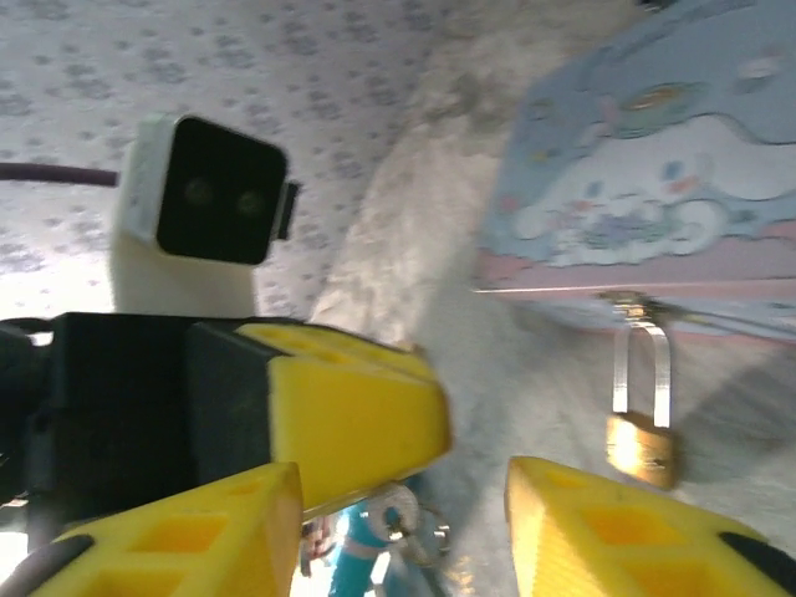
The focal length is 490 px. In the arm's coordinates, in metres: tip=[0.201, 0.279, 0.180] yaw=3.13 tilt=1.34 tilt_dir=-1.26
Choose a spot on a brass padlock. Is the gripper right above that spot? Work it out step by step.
Brass padlock: at (642, 440)
Where the gripper would land: right of the picture
Error right in the picture ≈ -0.025 m
Error up in the picture ≈ 0.057 m
Picture right, in the arm's axes = (cos(yaw), sin(yaw)) = (cos(3.13), sin(3.13)) = (-1.000, 0.012)
Picture up, in the arm's axes = (-sin(yaw), cos(yaw)) = (-0.012, -1.000)
Move = error right · picture right + error up · picture up = -0.025 · (-1.000, 0.012) + 0.057 · (-0.012, -1.000) = (0.024, -0.057) m
Goal = tip + move = (0.201, 0.279) + (0.024, -0.057) = (0.225, 0.222) m
Distance to move = √(0.024² + (-0.057)²) = 0.062 m
Lined up (within 0.02 m)? 0.062 ≥ 0.02, so no
